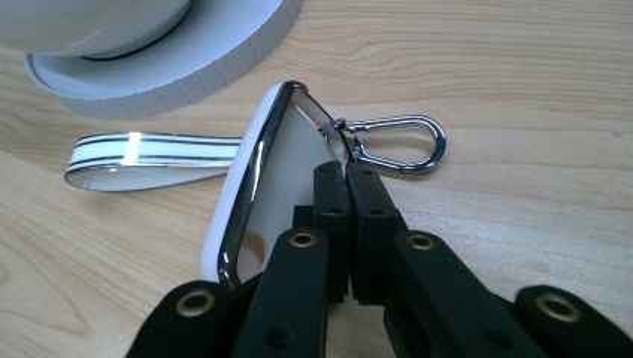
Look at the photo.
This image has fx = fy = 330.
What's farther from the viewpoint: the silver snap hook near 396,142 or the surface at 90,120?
the surface at 90,120
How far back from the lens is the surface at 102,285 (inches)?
4.7 inches
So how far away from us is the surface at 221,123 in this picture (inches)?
5.9 inches
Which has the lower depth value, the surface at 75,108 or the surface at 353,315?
the surface at 353,315
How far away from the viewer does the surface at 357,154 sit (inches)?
4.8 inches
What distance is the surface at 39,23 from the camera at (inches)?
4.8 inches
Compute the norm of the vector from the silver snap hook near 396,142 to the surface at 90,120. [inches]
6.1 inches
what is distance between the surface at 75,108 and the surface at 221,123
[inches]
3.3 inches
